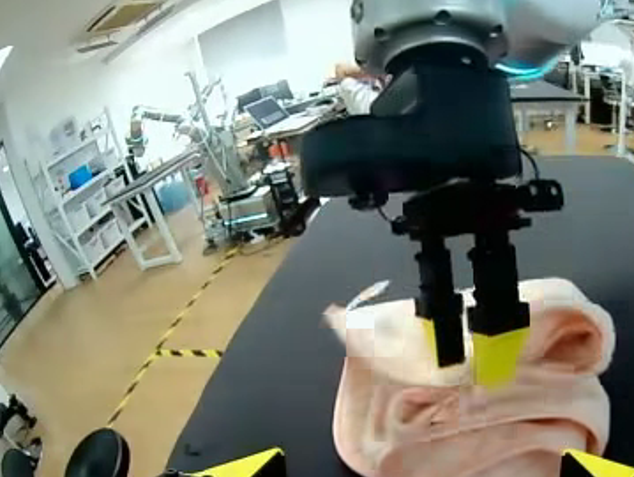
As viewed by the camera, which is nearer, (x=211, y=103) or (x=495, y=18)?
(x=495, y=18)

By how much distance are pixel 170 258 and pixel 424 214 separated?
2952 millimetres

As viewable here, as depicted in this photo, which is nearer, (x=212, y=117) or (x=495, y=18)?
(x=495, y=18)

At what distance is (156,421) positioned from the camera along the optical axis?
4.661 feet

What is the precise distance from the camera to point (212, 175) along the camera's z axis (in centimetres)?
284.8

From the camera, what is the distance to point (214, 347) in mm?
1742

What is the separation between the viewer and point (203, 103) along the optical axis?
2.764 metres

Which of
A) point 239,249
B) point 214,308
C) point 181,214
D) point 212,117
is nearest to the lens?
point 214,308

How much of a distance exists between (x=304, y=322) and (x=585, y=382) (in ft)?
1.036

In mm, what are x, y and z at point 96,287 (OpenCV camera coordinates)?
(-2209, 332, 3215)

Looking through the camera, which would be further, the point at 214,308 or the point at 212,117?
the point at 212,117

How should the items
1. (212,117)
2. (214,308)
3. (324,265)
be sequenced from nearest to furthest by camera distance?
(324,265) < (214,308) < (212,117)

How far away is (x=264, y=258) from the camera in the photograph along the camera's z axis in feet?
7.847

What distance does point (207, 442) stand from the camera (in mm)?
317

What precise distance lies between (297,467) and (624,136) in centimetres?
326.0

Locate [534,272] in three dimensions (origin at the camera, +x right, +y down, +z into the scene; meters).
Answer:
(0.250, 0.034, 0.381)

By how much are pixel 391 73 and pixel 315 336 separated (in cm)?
29.5

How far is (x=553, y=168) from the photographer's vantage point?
652 millimetres

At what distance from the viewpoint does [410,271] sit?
1.509ft

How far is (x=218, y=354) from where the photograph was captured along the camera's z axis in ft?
5.551

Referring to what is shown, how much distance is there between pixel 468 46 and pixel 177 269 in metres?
2.842

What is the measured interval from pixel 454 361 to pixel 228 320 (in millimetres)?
1807

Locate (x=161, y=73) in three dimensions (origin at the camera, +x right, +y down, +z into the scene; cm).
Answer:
(-206.9, -212.9, 415.1)
